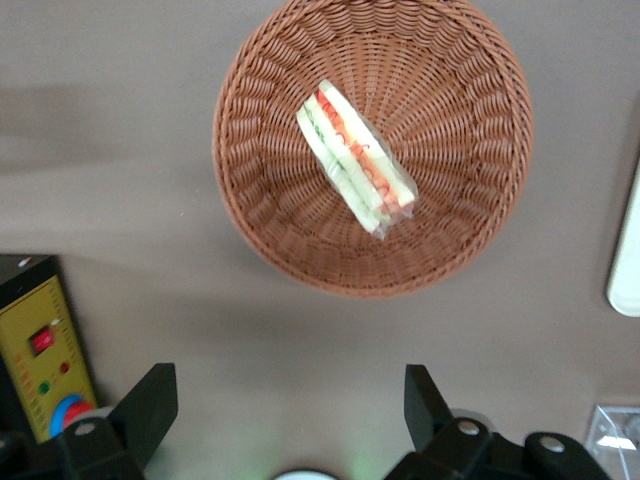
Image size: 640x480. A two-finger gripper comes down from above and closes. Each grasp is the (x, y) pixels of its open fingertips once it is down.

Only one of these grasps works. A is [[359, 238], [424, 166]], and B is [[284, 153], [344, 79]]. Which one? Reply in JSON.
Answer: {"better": "A", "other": "off_balance"}

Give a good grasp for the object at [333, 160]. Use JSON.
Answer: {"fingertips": [[335, 217], [408, 140]]}

